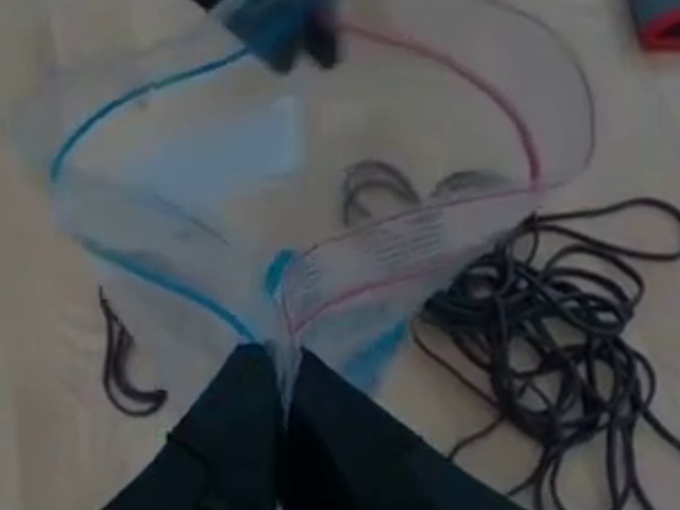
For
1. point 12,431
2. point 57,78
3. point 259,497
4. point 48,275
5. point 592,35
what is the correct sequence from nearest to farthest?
point 259,497 < point 12,431 < point 48,275 < point 57,78 < point 592,35

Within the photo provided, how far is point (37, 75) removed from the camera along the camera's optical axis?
35.9 centimetres

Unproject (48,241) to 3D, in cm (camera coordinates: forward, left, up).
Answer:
(32.1, 13.4, 0.6)

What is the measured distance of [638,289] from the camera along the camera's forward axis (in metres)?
0.327

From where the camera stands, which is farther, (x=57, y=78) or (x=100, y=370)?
(x=57, y=78)

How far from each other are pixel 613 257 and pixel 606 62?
108 mm

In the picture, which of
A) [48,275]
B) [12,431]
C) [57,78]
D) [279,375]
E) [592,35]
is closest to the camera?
[279,375]

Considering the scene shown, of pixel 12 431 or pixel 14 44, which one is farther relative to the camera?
pixel 14 44

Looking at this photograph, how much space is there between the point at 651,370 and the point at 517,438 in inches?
2.36

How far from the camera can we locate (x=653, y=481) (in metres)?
0.301

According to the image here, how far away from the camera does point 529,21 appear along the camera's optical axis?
15.49 inches

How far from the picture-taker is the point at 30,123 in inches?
13.68

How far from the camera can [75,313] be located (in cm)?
30.8

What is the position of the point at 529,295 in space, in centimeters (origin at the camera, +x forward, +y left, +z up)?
(32.1, -7.5, -1.7)

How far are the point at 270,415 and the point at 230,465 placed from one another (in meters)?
0.013

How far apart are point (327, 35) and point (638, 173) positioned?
0.762ft

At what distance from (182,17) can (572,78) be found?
0.641 feet

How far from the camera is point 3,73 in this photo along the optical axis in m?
0.358

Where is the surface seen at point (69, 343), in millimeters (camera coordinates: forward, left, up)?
(301, 116, -38)

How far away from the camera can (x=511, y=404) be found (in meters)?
0.303

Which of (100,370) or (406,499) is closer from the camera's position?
(406,499)

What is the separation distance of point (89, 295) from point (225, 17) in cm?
17.9

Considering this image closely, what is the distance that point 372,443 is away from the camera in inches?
2.95
